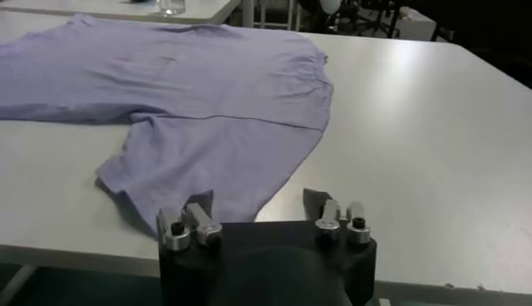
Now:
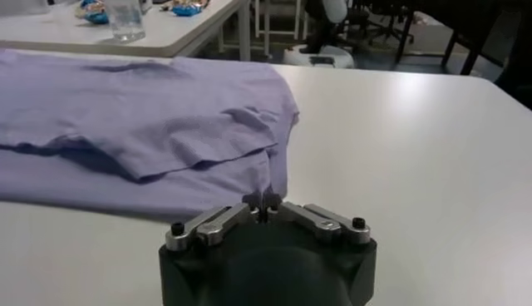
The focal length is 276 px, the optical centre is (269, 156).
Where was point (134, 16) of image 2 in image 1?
out of view
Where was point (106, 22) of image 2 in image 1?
out of view
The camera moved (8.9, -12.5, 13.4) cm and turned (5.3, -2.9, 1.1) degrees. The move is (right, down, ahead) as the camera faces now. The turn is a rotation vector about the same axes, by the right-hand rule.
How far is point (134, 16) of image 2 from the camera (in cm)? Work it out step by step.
Same point in image 1: out of view, so can't triangulate
Depth ≈ 58.6 cm
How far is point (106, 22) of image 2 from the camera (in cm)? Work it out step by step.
Same point in image 1: out of view, so can't triangulate
Depth ≈ 73.5 cm
